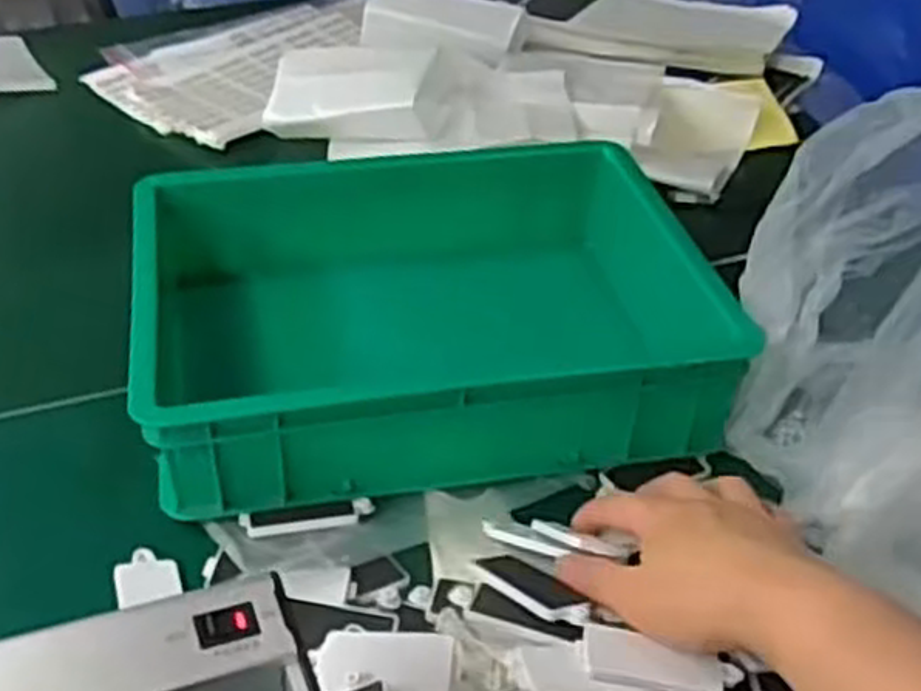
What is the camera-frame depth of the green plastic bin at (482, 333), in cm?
69.7
